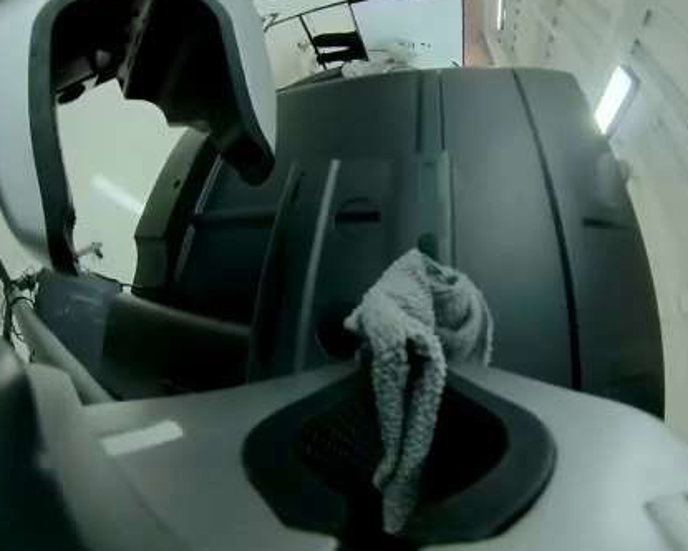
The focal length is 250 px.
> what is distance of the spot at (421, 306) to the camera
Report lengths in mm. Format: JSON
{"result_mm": 98}
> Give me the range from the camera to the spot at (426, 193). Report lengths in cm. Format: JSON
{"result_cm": 13.8}
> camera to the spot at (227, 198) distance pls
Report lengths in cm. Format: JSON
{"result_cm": 33.9}
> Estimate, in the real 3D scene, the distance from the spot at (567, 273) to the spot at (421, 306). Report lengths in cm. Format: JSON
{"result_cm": 17.6}
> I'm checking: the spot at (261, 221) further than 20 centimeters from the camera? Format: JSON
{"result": true}
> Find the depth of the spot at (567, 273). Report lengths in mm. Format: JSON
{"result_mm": 166}
